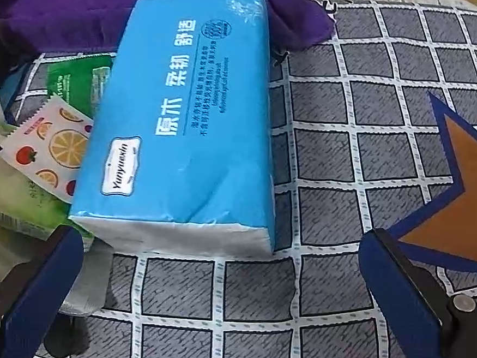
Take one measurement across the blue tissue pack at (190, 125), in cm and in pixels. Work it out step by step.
True span ≈ 8.6 cm
Edge pixels: (92, 125), (270, 125)
Apparent span = 270 - 92 = 178 px
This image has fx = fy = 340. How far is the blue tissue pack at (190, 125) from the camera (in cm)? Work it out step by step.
Distance = focal length * true span / apparent span = 340 * 8.6 / 178 = 16.4 cm
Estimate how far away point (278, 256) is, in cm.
16.4
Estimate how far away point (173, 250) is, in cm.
16.2
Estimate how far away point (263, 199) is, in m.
0.131
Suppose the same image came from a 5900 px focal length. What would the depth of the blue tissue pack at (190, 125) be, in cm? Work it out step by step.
Distance = focal length * true span / apparent span = 5900 * 8.6 / 178 = 285.1 cm
